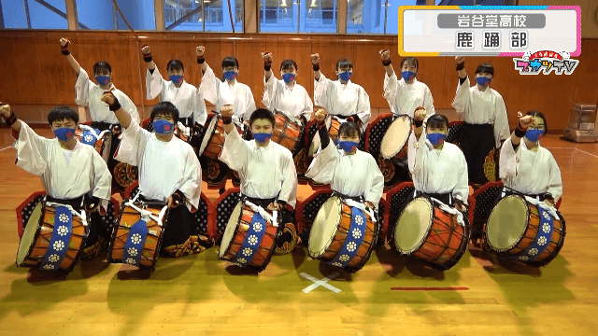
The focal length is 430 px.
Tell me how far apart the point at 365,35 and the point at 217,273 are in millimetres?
7466

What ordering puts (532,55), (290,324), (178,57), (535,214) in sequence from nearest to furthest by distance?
1. (290,324)
2. (535,214)
3. (532,55)
4. (178,57)

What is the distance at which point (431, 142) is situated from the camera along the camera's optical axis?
12.3 ft

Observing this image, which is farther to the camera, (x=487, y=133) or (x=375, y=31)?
(x=375, y=31)

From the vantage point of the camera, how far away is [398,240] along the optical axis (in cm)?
363

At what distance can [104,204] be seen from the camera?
3.64 meters

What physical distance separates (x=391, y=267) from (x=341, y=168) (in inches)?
39.6

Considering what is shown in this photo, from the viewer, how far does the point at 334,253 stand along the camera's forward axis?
340 centimetres

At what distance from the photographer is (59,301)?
3184mm

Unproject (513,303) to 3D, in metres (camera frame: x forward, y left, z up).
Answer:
(3.28, -1.65, -1.05)

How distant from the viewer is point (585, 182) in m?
6.30

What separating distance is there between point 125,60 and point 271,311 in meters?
8.19

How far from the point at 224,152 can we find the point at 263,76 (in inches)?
251

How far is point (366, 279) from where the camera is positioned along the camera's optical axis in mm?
3605

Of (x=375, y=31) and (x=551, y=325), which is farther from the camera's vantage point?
(x=375, y=31)

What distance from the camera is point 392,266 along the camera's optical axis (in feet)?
12.6

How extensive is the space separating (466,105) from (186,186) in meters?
3.51

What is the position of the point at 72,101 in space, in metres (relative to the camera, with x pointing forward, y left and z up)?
(9.80, 5.21, 1.54)

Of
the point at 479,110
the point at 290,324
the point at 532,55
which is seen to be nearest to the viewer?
the point at 290,324

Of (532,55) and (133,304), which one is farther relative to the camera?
(532,55)

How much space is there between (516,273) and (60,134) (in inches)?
158

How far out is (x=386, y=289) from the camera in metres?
3.45

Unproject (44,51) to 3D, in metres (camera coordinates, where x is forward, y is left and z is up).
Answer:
(9.48, 5.67, 2.59)
